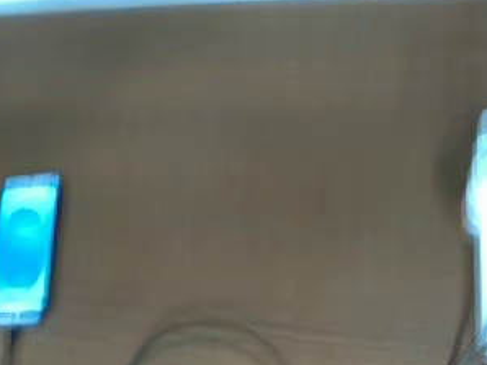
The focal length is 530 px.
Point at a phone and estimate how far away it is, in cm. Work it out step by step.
Pixel: (30, 200)
Edges: (13, 325), (29, 176)
Size in pixels = sqrt((29 - 13)^2 + (325 - 176)^2) = 150 px
Physical size ≈ 17.0 cm
Distance = focal length * physical size / size in pixels = 530 * 17.0 / 150 = 60.1 cm
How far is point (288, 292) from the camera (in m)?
0.516
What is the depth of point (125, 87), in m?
0.647
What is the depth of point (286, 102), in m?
0.594
